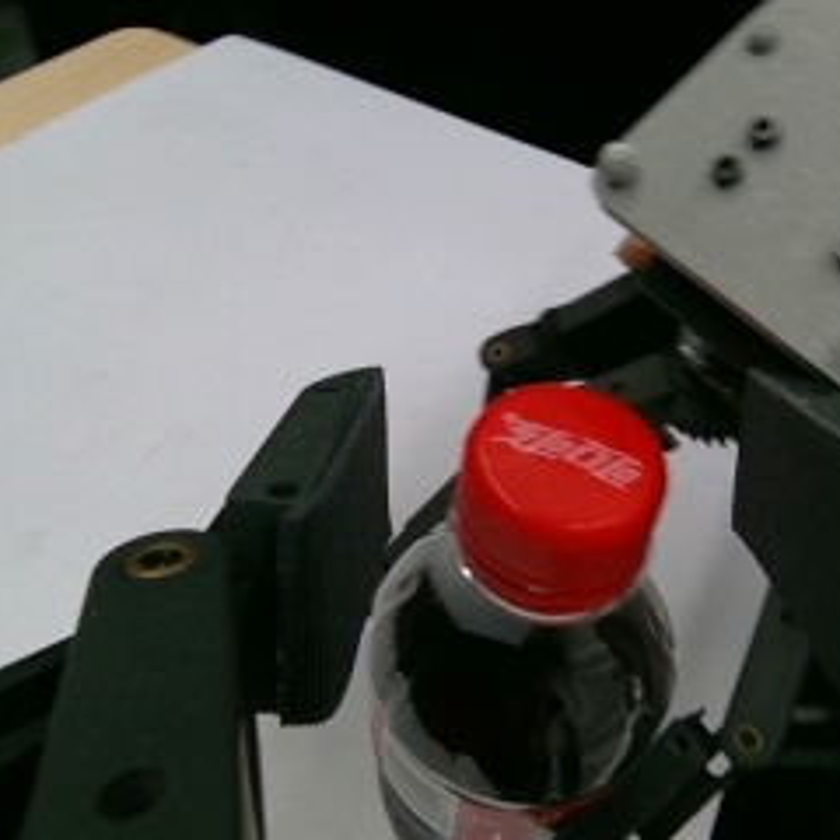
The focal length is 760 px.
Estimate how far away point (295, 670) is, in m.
0.08
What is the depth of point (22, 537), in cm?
30.1
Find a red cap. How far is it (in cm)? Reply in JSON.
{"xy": [561, 502], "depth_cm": 10.7}
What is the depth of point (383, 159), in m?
0.49
